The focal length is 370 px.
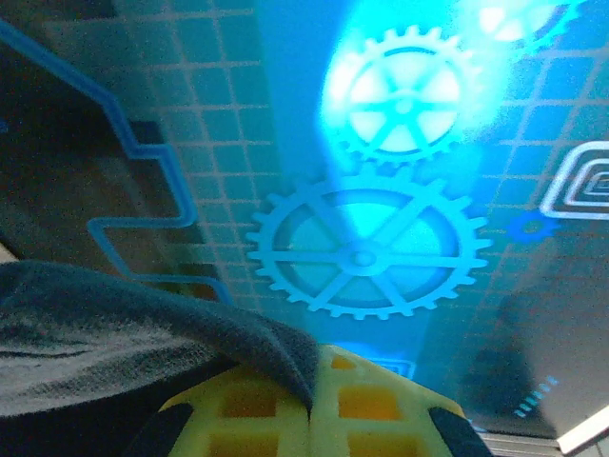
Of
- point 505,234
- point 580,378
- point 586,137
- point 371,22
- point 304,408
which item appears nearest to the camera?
point 304,408

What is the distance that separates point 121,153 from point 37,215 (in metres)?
0.18

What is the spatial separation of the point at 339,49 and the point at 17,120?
317mm

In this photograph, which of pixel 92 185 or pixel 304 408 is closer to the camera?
pixel 304 408

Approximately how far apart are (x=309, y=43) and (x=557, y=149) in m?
0.23

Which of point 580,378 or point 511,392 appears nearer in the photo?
point 580,378

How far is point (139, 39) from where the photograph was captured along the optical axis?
0.29m

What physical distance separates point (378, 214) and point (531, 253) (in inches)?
7.09

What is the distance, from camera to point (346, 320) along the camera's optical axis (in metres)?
0.57

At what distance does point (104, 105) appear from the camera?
336 mm

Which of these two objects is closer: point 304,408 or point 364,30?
point 304,408

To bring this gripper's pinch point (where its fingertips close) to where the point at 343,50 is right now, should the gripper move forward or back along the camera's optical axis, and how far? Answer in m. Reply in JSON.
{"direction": "forward", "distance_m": 0.186}

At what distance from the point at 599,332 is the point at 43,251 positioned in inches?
30.79

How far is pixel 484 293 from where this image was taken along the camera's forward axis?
474 mm

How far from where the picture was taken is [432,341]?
0.58 metres

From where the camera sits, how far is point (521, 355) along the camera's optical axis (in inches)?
22.62

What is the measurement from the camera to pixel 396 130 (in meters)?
0.32

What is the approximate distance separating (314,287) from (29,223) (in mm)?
380

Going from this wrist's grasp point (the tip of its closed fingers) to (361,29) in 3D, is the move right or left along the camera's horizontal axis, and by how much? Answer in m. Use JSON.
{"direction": "right", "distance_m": 0.040}

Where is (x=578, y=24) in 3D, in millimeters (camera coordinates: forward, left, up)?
(246, -183, 137)

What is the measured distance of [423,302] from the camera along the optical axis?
50.4 cm

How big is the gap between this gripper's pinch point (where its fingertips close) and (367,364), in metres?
0.02

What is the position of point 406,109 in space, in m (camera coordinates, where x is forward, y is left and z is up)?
(0.306, -0.085, 0.098)

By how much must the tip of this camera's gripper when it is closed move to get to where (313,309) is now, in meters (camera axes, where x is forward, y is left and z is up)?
(0.463, -0.012, -0.088)

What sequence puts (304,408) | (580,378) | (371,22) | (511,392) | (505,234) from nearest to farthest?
(304,408) < (371,22) < (505,234) < (580,378) < (511,392)

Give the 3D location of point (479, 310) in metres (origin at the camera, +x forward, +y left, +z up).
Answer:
(0.502, -0.238, -0.113)

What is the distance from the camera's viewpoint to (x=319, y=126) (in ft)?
1.08
